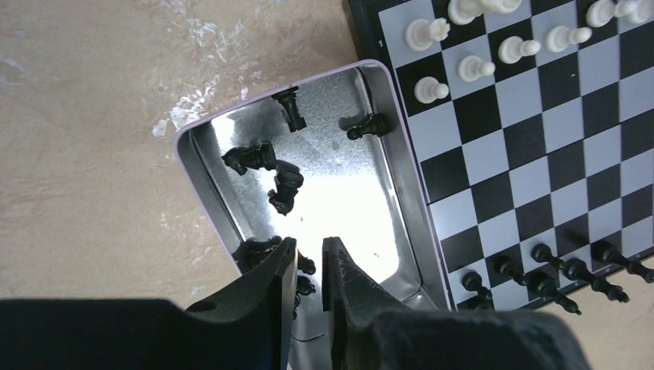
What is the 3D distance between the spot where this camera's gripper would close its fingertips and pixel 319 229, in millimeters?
90

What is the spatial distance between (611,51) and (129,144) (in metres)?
0.322

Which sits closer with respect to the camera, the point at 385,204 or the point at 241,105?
the point at 241,105

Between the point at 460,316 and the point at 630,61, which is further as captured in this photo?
the point at 630,61

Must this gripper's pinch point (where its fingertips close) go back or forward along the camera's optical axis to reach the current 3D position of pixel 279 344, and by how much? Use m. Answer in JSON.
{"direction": "back", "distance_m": 0.054}

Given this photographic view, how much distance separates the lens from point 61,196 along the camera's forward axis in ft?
0.658

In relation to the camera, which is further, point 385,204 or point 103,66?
point 385,204

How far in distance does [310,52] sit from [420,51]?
0.067 metres

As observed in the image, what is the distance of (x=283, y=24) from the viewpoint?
0.196 meters

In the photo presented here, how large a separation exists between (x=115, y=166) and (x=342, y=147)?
142mm

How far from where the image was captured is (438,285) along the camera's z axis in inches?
9.94

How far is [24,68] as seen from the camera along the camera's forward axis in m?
0.177

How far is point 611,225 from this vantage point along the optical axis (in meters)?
0.275

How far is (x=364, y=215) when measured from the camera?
0.241m

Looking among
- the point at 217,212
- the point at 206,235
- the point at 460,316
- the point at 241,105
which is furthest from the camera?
the point at 206,235

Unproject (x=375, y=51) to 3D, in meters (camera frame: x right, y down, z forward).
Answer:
(0.026, -0.081, 0.195)

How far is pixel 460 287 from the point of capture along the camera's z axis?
0.863 feet

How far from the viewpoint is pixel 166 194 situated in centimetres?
21.2

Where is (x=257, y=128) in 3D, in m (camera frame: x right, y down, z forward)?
(-0.047, -0.037, 0.207)

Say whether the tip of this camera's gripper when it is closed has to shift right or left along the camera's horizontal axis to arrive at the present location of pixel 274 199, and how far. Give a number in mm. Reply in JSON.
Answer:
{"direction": "left", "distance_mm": 30}

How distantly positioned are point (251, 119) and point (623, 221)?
31.3 centimetres

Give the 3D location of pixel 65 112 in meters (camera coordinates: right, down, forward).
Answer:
(-0.153, -0.043, 0.187)

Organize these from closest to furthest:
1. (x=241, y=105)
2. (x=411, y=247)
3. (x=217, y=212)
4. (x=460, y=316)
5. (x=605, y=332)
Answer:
1. (x=460, y=316)
2. (x=241, y=105)
3. (x=217, y=212)
4. (x=411, y=247)
5. (x=605, y=332)

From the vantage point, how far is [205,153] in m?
0.205

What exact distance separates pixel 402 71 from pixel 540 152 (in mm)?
123

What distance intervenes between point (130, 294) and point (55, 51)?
15.6 cm

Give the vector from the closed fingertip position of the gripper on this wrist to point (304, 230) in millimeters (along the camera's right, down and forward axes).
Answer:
(-12, 5, 88)
